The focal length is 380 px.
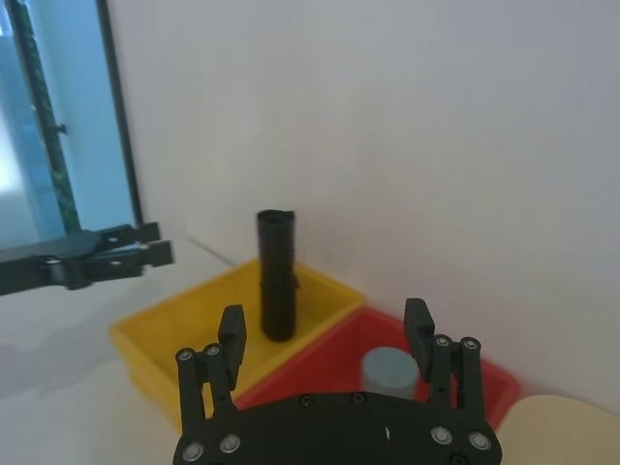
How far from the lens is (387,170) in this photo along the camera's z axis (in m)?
0.39

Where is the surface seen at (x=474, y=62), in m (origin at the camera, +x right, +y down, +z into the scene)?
(0.132, -0.138, 0.307)

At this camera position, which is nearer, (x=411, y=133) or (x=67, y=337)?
(x=411, y=133)

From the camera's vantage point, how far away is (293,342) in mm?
474

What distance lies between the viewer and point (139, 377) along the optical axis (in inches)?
14.01

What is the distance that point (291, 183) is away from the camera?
0.50m

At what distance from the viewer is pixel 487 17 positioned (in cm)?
29.1

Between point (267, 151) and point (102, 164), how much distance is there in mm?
795

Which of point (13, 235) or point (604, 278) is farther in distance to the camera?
point (13, 235)

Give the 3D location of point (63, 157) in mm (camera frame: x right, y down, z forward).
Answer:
(-914, -277, 1388)

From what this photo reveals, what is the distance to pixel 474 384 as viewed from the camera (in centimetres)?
13.5

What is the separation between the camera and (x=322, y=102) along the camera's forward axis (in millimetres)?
426

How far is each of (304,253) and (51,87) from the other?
123.6 centimetres

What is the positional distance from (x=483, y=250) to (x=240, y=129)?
1.192 feet

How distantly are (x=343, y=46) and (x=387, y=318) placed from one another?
0.29 meters

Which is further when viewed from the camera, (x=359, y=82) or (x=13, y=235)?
(x=13, y=235)

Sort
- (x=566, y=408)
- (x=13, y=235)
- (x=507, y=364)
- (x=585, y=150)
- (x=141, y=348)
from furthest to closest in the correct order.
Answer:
(x=13, y=235) > (x=141, y=348) > (x=507, y=364) > (x=566, y=408) > (x=585, y=150)

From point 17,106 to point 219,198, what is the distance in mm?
1332

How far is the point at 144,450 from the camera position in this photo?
1.137ft

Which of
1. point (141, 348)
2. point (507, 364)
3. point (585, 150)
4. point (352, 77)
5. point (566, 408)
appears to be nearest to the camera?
point (585, 150)

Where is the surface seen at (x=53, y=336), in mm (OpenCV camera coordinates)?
(-331, 134, 483)

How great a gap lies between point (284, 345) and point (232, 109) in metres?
0.33

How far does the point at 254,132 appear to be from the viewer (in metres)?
0.52
